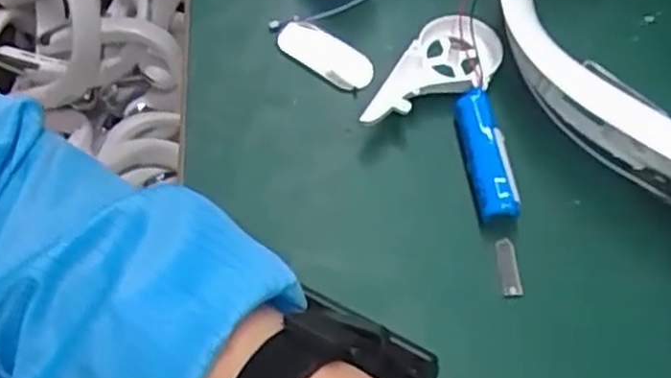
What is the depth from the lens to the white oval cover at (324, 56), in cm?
43.3
